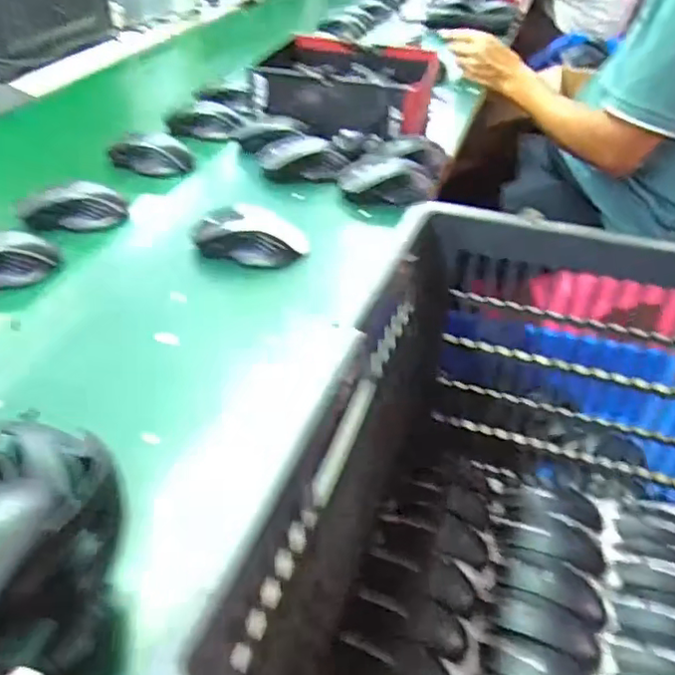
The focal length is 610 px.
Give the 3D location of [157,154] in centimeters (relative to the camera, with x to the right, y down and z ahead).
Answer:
(-23.5, -23.8, 79.2)

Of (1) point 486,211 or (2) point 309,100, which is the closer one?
(1) point 486,211

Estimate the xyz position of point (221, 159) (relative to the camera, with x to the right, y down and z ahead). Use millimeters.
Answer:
(-155, -237, 811)

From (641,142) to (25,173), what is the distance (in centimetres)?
90.9

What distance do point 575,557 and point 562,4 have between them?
7.461 ft

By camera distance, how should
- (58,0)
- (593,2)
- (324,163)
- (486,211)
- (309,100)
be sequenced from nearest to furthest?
1. (486,211)
2. (324,163)
3. (309,100)
4. (58,0)
5. (593,2)

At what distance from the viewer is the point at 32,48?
3.375 feet

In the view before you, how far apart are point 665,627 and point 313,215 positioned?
22.27 inches

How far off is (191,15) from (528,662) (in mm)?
1407

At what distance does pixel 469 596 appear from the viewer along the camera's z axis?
2.039 ft

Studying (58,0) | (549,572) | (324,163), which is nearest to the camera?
(549,572)

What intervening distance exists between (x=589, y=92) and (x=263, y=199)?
28.34 inches

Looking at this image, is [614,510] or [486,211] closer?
[486,211]

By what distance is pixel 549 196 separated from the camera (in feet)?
3.55

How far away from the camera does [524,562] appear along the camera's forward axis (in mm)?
657

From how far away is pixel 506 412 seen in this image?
1.09 meters

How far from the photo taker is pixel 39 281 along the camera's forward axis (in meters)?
0.62

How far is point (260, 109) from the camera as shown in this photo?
0.86 meters

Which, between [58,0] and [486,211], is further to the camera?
[58,0]

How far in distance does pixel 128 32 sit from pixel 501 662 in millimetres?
1254

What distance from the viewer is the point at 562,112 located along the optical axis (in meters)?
1.00

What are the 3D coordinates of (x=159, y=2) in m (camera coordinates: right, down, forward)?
(-0.416, -0.784, 1.421)

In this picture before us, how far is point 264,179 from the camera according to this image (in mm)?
749
